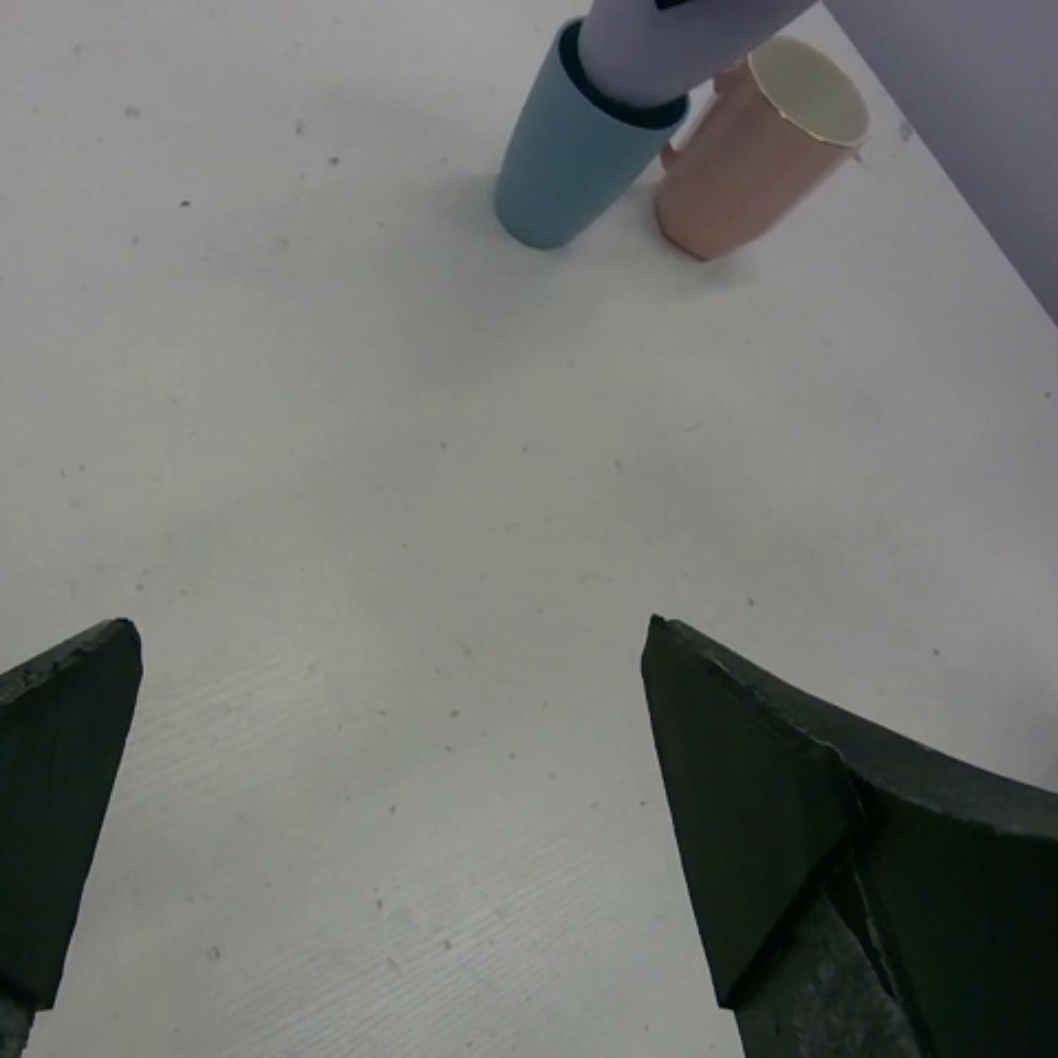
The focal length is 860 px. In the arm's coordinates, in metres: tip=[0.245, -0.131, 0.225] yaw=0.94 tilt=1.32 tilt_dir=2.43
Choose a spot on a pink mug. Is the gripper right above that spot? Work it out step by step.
Pink mug: at (781, 122)
Where the gripper would land: (226, 837)
Offset right in the image ≈ 0.240 m
Offset up in the image ≈ 0.358 m
Image right, in the arm's axes = (cos(yaw), sin(yaw)) = (cos(0.94), sin(0.94)) = (0.590, 0.808)
Image up, in the arm's axes = (-sin(yaw), cos(yaw)) = (-0.808, 0.590)
Move = offset right * image right + offset up * image up = 0.240 * (0.590, 0.808) + 0.358 * (-0.808, 0.590) = (-0.148, 0.405) m
New position = tip + move = (0.245, -0.131) + (-0.148, 0.405) = (0.097, 0.274) m
Distance to move = sqrt((-0.148)^2 + 0.405^2) = 0.431 m
Lined up (within 0.02 m)? 0.431 >= 0.02, so no
